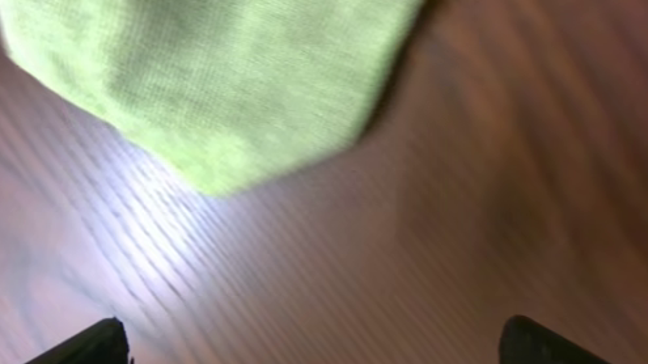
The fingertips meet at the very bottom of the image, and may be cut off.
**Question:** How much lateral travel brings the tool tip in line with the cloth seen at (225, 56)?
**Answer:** Left: 3.3 cm

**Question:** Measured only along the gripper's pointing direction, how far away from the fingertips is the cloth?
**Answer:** 10.3 cm

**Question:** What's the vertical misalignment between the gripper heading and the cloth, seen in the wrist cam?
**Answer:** Up: 5.1 cm

